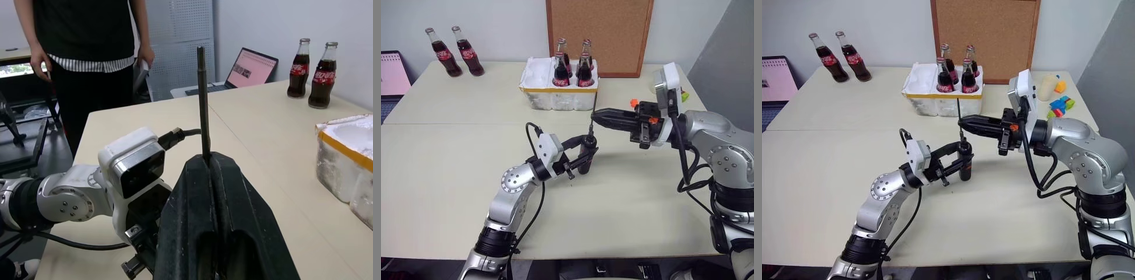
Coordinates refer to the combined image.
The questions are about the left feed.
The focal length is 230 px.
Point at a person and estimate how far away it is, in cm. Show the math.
Location: (87, 52)
Opposite edges: (43, 79), (152, 49)
Apparent size = sqrt((152 - 43)^2 + (79 - 49)^2) = 113 px
Actual size: about 47.3 cm
Depth = focal length * actual size / apparent size = 230 * 47.3 / 113 = 96.3 cm
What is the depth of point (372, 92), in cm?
58.9
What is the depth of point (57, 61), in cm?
87.8
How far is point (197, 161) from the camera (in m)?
0.08
